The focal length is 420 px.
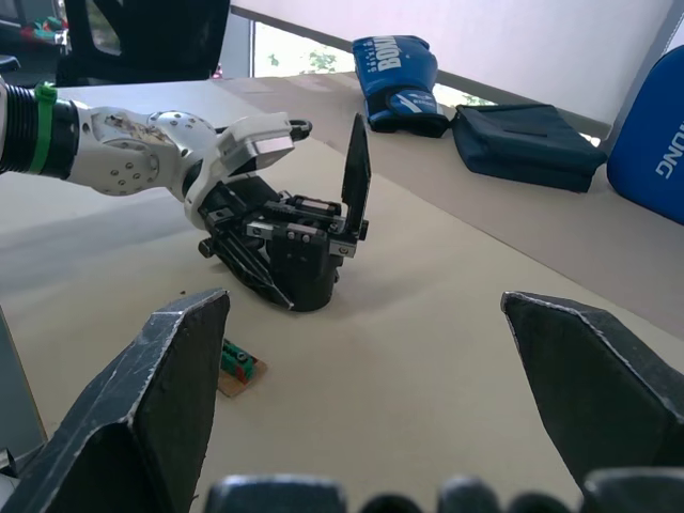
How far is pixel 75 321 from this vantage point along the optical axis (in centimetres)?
25.7

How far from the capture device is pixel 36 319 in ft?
0.84

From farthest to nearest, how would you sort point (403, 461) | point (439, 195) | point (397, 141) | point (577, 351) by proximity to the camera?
point (397, 141) > point (439, 195) > point (403, 461) > point (577, 351)

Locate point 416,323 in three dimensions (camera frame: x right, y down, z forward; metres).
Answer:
(0.052, 0.049, 0.297)

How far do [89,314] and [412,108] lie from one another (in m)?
0.54

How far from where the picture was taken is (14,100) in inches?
10.29

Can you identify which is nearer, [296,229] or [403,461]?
[403,461]

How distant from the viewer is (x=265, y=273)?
0.29 metres

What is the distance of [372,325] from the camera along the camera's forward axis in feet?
0.95

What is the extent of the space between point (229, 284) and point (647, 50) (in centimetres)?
81.8

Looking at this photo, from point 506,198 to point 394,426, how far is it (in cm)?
37.4

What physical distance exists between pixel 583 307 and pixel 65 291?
1.005 feet

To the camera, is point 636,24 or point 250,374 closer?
point 250,374

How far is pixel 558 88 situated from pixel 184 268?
0.81 meters

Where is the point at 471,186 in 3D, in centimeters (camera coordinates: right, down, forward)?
(16.2, -8.6, 52.7)

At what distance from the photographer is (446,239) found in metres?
0.40

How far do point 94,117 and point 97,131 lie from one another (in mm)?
11

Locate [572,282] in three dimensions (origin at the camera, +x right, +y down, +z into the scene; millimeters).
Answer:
(205, 25, 372)

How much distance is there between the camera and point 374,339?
27.8 cm

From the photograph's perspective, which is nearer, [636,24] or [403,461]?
[403,461]

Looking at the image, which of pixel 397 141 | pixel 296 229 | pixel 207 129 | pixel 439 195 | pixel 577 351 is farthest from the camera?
pixel 397 141

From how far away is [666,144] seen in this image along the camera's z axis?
20.03 inches

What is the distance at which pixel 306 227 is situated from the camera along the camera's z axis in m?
0.27
